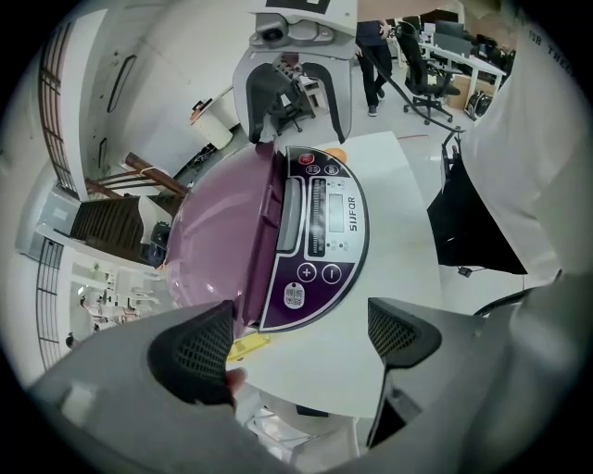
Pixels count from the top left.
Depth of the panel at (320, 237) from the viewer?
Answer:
0.119 m.
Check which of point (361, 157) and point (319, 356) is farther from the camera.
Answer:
Point (361, 157).
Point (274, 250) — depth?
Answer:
0.121 m.
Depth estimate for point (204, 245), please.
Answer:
0.105 m.
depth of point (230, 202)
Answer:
0.110 m.
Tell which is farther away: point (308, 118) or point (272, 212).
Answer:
Point (308, 118).
